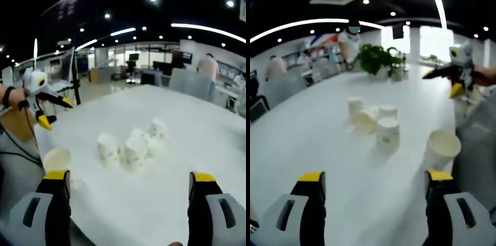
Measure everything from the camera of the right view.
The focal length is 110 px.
1. how far between the potted green plant at pixel x=374, y=57 and the spot at x=377, y=190
Reply in plain English.
The Euclidean distance from the potted green plant at pixel x=374, y=57 to the spot at x=377, y=190 measures 29.0 inches.
2. Tell me how far into the scene the wider cup at pixel x=442, y=148 sits, measured from the camera. Reply in plain English.
Seen from the camera, the wider cup at pixel x=442, y=148 lies at a depth of 7.4 inches.
3. camera to the long white table at pixel x=310, y=139 distance pls
Reply in plain English.
The photo places the long white table at pixel x=310, y=139 at a depth of 13.5 inches.
